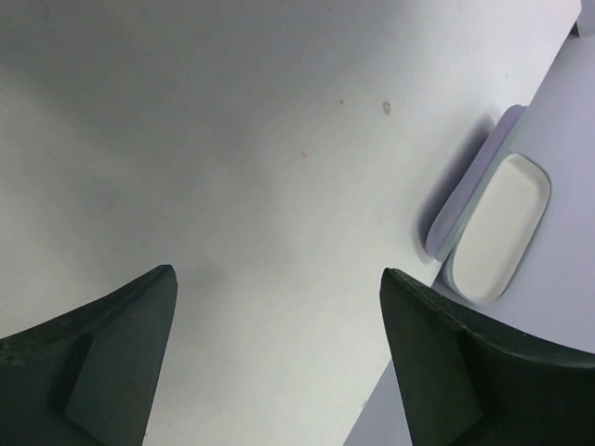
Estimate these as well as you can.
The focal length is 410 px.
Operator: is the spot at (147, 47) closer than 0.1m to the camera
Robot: nope
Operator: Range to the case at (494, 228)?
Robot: about 0.450m
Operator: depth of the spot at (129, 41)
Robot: about 0.206m
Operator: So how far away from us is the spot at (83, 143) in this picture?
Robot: about 0.201m
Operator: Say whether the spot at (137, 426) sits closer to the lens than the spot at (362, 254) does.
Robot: yep
